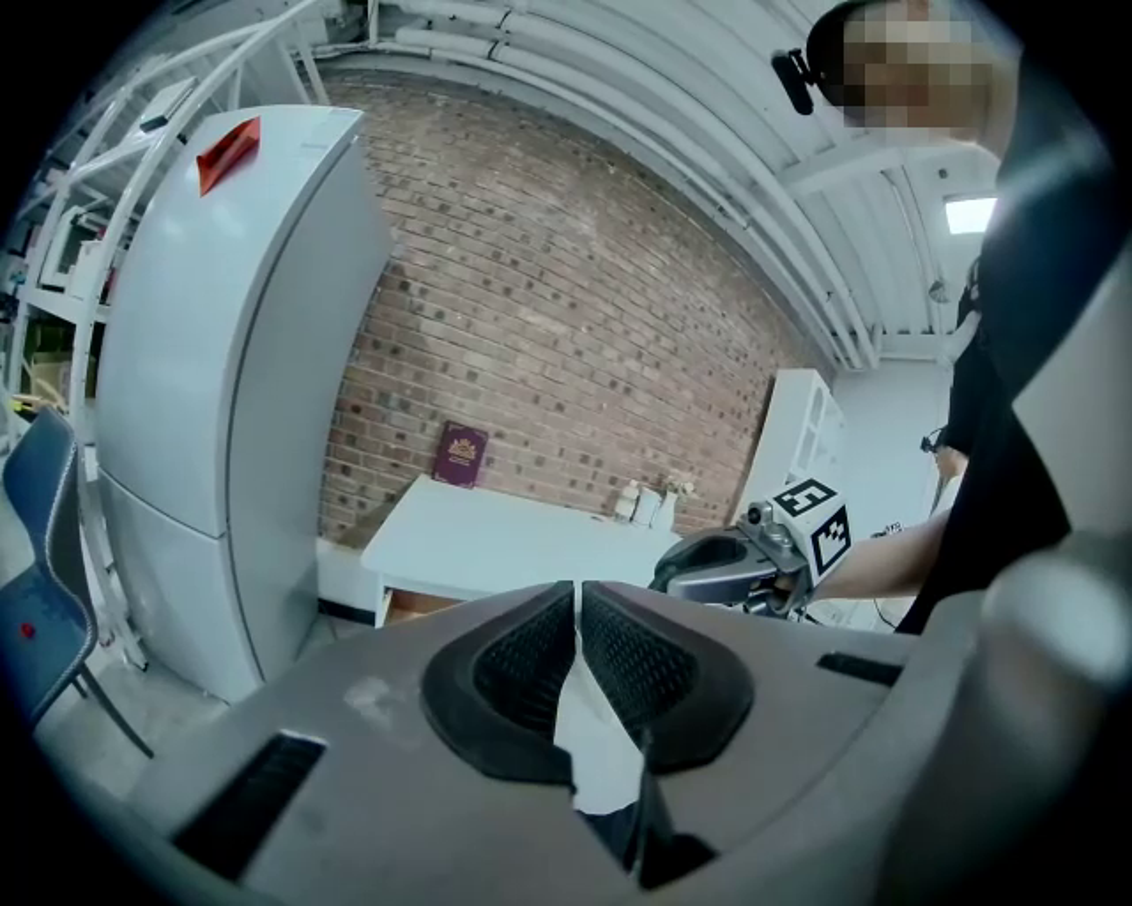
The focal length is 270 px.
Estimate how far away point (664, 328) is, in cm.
116.7
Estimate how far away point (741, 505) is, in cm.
150.3
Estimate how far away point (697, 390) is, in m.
1.306
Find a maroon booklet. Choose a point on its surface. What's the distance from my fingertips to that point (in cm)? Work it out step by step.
Where the fingertips would meet: pixel (589, 574), depth ≈ 11.0 cm
Maroon booklet: pixel (462, 448), depth ≈ 91.4 cm
Ahead = object depth - fingertip depth = 91.4 - 11.0 = 80.4 cm
Right of the fingertips ≈ -39.3 cm
Down from the fingertips ≈ -6.4 cm
Total distance = sqrt(ahead^2 + right^2 + down^2) = sqrt(80.4^2 + (-39.3)^2 + (-6.4)^2) = 89.7 cm
